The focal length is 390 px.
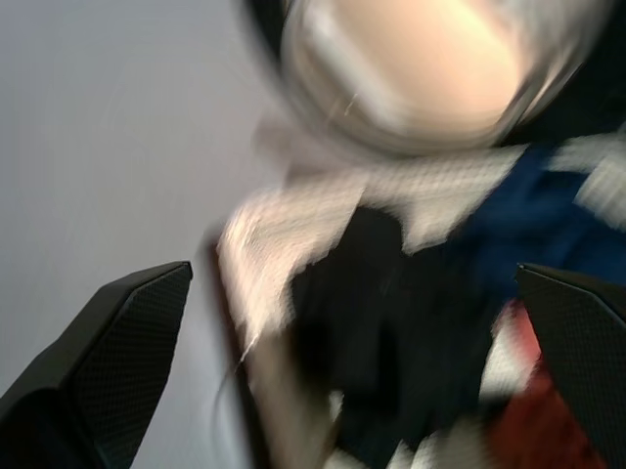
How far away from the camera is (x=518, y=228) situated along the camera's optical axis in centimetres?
37.7

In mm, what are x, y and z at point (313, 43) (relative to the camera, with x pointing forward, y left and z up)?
(384, -2, 199)

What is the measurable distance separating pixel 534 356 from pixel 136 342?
0.398 meters

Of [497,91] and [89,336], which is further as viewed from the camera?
[497,91]

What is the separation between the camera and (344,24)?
0.372 metres

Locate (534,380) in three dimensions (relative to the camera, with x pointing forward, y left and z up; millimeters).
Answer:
(361, -212, -134)

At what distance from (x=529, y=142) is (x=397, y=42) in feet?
0.587

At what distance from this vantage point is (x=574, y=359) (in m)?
0.086

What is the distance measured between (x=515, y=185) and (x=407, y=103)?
5.51 inches

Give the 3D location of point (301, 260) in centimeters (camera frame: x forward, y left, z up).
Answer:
(37.3, 0.9, -2.0)

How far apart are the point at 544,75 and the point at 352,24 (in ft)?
0.614

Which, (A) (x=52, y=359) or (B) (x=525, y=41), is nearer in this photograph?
(A) (x=52, y=359)

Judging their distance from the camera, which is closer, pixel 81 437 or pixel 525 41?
pixel 81 437

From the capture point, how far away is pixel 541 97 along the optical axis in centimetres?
36.4

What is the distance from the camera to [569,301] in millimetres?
87

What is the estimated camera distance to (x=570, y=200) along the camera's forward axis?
1.236 feet

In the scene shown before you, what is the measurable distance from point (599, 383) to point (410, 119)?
1.142 ft

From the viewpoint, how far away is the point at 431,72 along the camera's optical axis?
0.368 meters

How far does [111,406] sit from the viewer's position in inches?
2.72

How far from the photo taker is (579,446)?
0.309 metres
